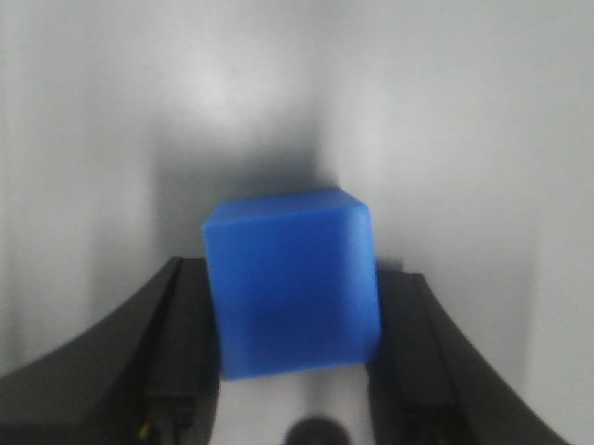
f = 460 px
Prompt: Give the depth of point 151,117 relative to the camera. Measure in millimetres. Format: JSON
Response: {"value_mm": 127}

Prompt: Any idea how far point 270,231 is from point 371,22? Measure in millimetres. Format: JSON
Response: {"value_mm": 70}

Prompt: Find the depth of point 186,124. Measure in millimetres. Format: JSON
Response: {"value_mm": 128}

Prompt: For the log: distance between point 32,172 and point 151,117? Measure in millimetres. Format: JSON
Response: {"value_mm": 36}

Prompt: Along the optical axis, what's the offset from point 270,231 to point 487,40? Measure in millimetres. Format: JSON
Response: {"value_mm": 40}

